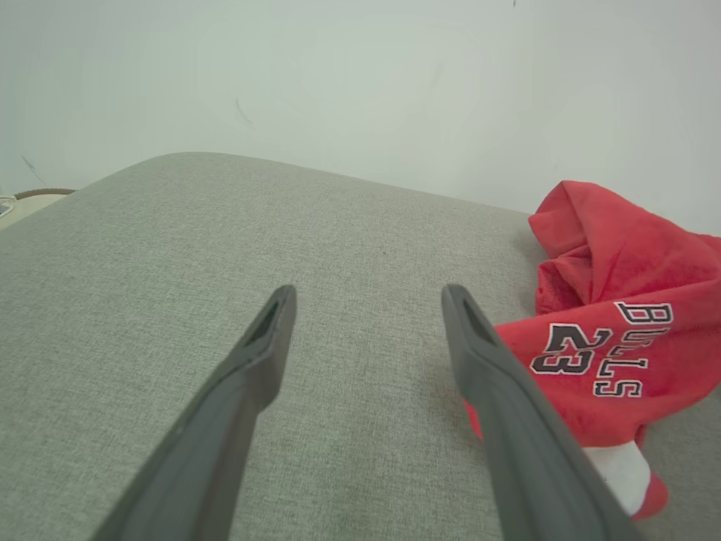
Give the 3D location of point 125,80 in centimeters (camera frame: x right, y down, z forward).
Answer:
(-38.0, -30.9, 58.7)

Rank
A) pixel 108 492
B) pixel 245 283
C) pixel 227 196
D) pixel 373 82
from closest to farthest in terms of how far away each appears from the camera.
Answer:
pixel 108 492, pixel 245 283, pixel 227 196, pixel 373 82

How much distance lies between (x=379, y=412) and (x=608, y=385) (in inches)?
4.64

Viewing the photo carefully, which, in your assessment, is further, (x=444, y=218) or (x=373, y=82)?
(x=373, y=82)

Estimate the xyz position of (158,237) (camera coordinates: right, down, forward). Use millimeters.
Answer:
(-155, -26, 279)

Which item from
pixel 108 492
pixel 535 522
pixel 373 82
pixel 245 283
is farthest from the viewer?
pixel 373 82

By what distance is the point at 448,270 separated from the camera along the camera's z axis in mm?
288

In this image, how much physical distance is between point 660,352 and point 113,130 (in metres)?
0.789

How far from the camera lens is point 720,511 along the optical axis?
0.553ft

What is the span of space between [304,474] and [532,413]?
0.423ft

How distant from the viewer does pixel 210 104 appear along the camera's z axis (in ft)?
1.945

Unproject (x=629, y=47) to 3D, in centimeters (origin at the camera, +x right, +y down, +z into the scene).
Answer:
(37.9, -31.5, 50.0)

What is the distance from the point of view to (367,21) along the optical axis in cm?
52.2

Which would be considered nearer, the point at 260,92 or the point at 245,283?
the point at 245,283

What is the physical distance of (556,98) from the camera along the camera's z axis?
54.1 cm

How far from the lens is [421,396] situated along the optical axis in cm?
19.7

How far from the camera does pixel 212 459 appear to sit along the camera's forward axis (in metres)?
0.060

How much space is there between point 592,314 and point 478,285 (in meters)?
0.108

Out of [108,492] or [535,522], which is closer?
[535,522]

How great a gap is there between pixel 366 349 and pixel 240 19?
551 millimetres

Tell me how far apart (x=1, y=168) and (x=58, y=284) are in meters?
0.712

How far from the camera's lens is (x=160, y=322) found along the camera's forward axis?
8.35 inches

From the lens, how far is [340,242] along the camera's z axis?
0.987ft
